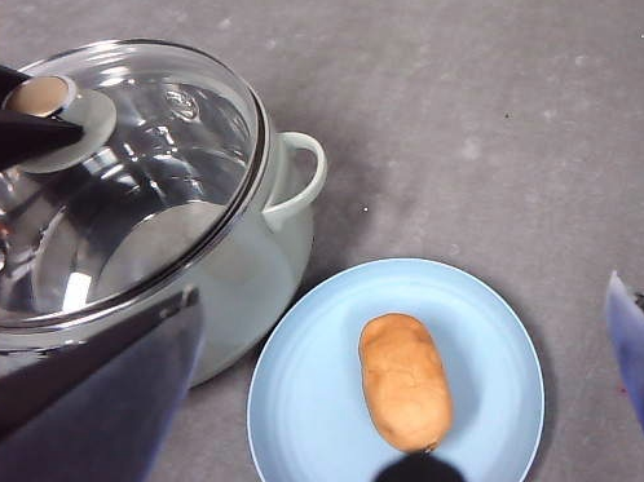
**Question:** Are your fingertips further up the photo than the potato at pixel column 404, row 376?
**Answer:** yes

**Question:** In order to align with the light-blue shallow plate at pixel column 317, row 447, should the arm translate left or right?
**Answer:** left

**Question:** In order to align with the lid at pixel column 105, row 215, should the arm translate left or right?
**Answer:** left

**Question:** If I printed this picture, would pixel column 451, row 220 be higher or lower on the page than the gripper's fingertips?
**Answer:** higher

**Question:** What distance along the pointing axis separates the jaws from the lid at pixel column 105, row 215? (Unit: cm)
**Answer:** 34.0

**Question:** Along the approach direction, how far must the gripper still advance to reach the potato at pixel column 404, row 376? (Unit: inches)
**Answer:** 7.3

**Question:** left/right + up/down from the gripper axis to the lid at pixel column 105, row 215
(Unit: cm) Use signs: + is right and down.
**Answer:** (-25.7, 12.6)

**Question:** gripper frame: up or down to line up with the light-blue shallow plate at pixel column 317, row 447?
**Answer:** down

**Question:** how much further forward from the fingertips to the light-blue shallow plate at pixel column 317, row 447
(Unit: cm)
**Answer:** 19.4

